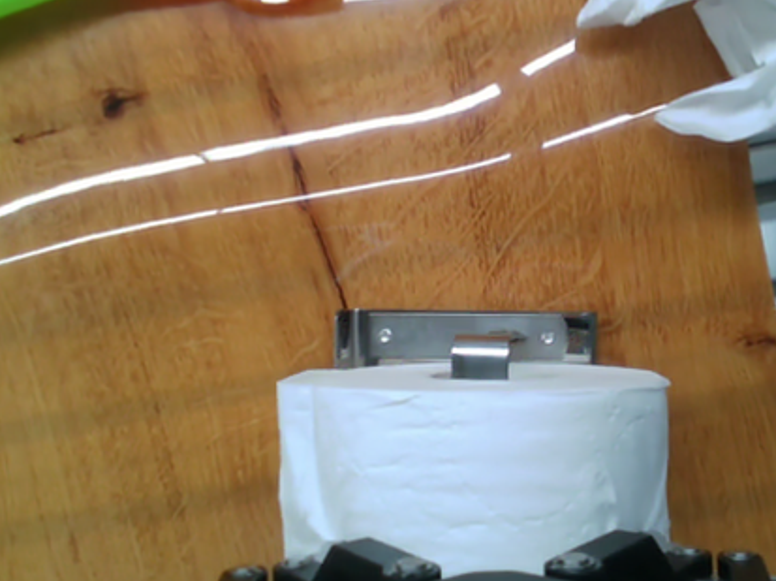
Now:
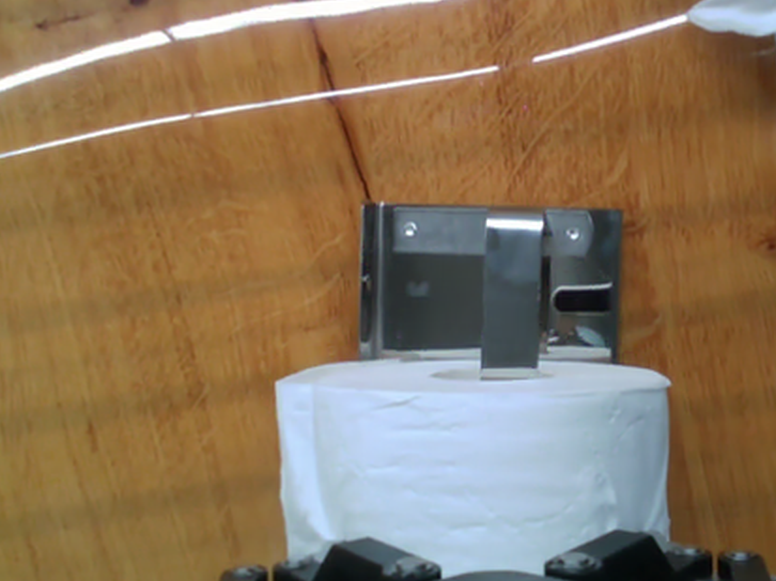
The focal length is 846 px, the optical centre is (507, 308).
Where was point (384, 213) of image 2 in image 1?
[359, 318]
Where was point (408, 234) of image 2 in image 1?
[383, 340]
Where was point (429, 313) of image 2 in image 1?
hidden
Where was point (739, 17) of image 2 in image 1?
[707, 120]
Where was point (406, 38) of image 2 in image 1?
[379, 144]
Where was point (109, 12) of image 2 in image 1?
[85, 125]
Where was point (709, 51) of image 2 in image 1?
[679, 151]
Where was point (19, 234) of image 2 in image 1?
[0, 347]
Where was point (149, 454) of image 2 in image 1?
[129, 564]
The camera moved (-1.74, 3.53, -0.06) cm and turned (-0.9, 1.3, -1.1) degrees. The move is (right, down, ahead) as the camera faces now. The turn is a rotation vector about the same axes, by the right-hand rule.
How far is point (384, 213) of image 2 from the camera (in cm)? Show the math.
Match in image 1: (359, 318)
Lens distortion: small
With the camera's turn undone = (359, 318) rotated by (0.9, -1.3, 1.1) degrees = (339, 302)
Shift in y = 302 - 213 = 89 px
Pixels from centre = 302 - 308 = -6 px
Depth = (focal length * move down - pixels from centre * move ahead) / shift = (846 * 3.53 - (-6) * (-0.06)) / 89 = (2986.38 - 0.36) / 89 = 2986.02 / 89 = 33.6 cm
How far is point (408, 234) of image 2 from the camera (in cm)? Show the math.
Match in image 1: (383, 340)
Lens distortion: small
With the camera's turn undone = (383, 340) rotated by (0.9, -1.3, 1.1) degrees = (363, 324)
Shift in y = 324 - 234 = 90 px
Pixels from centre = 324 - 308 = 16 px
Depth = (focal length * move down - pixels from centre * move ahead) / shift = (846 * 3.53 - 16 * (-0.06)) / 90 = (2986.38 - (-0.96)) / 90 = 2987.34 / 90 = 33.2 cm
